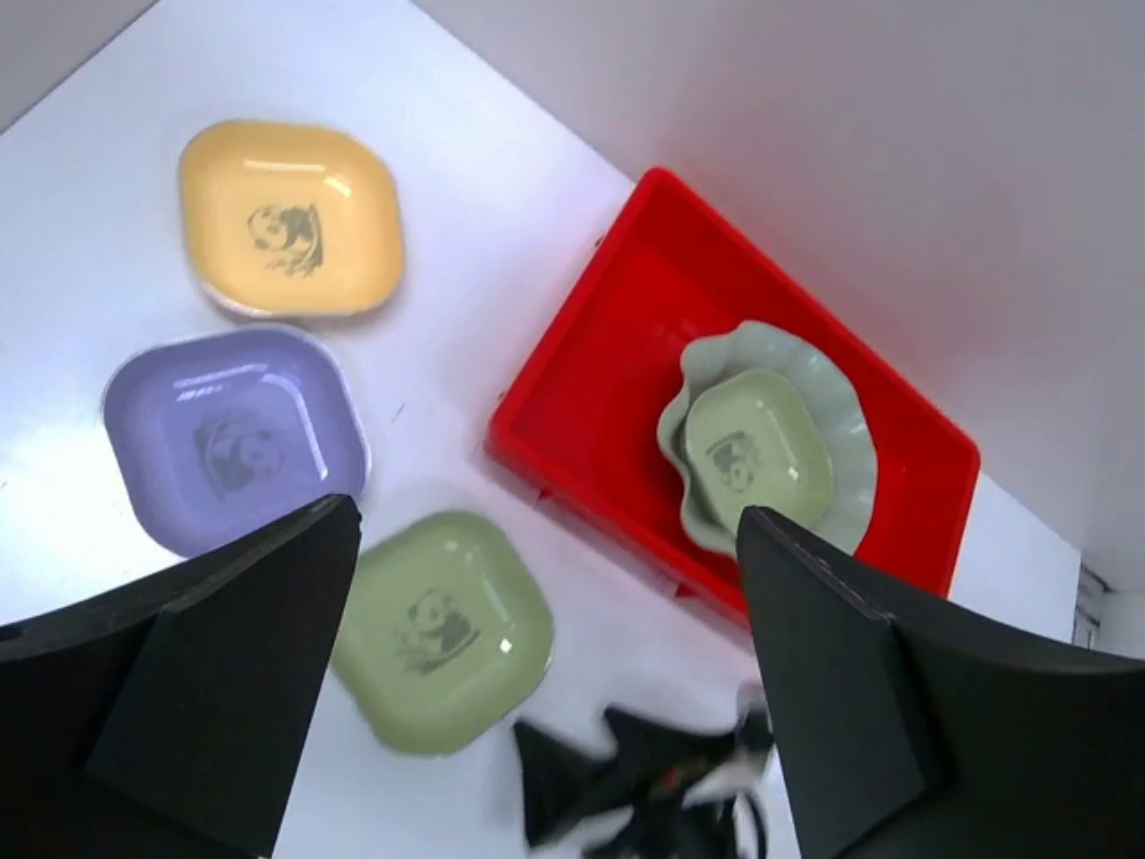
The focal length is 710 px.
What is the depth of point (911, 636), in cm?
7.6
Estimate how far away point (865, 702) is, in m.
0.085
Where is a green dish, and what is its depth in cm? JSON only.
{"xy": [442, 645], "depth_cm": 49.6}
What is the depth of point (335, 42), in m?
0.556
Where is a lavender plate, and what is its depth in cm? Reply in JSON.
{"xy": [233, 428], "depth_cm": 46.4}
